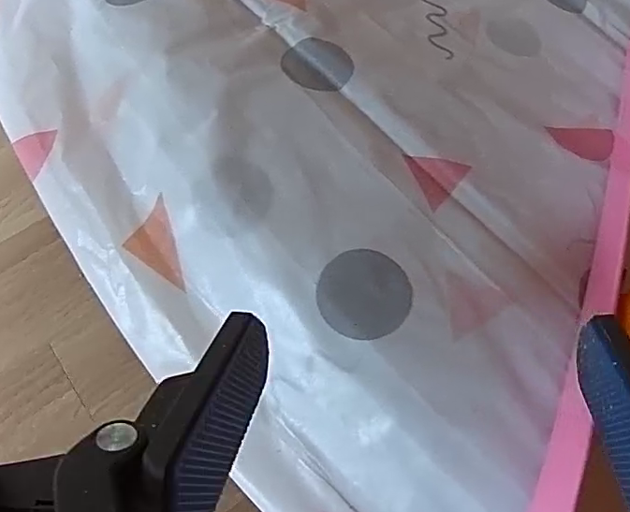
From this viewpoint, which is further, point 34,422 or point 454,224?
point 34,422

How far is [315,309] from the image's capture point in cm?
18.0

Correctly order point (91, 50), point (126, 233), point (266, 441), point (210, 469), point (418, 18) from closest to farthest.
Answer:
point (210, 469)
point (266, 441)
point (126, 233)
point (91, 50)
point (418, 18)

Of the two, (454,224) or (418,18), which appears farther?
(418,18)

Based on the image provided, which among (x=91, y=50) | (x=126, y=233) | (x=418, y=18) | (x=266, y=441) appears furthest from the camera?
(x=418, y=18)

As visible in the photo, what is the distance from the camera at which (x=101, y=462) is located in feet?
0.249

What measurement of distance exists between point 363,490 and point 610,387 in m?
0.102

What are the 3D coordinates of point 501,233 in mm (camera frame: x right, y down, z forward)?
(66, -7, 198)

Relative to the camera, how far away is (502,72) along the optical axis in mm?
242

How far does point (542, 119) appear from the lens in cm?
23.1

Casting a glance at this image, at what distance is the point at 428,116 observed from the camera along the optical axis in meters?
0.220

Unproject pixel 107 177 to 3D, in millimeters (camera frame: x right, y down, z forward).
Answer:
(-80, -27, 210)

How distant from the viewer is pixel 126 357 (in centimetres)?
66.6

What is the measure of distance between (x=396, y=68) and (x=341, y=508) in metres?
0.172

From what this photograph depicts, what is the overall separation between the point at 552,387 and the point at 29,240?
2.345ft

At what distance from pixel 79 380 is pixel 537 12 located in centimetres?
62.0

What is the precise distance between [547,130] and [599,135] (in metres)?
0.029

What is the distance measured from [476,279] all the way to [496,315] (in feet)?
0.047

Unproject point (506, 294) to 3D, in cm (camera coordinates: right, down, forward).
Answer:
(6.4, 1.4, 18.6)

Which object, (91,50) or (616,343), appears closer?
(616,343)

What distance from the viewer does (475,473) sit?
0.162 m

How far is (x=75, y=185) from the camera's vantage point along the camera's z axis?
8.24 inches

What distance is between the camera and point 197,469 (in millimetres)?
82
